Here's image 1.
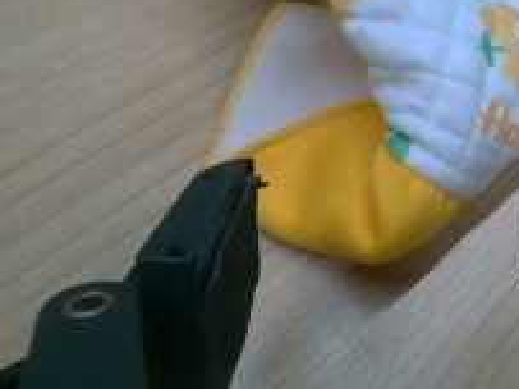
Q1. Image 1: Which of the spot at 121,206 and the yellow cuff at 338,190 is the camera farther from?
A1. the spot at 121,206

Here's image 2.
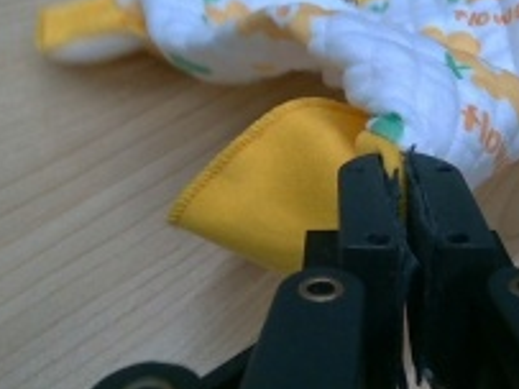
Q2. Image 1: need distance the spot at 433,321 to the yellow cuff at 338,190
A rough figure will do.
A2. 0.04 meters

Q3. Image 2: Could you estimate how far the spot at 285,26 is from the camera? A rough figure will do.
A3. 0.16 meters

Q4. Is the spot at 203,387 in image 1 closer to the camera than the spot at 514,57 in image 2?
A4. yes

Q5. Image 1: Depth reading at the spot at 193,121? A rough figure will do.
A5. 0.17 meters

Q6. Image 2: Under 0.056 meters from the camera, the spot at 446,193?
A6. no

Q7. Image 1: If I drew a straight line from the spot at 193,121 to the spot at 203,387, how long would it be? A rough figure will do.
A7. 0.10 meters

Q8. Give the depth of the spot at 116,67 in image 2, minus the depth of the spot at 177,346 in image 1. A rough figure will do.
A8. 0.16 meters

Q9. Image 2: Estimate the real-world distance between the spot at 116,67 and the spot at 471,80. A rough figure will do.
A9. 0.15 meters

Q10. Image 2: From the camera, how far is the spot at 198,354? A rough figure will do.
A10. 0.17 meters

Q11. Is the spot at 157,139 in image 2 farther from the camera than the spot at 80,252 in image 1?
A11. yes

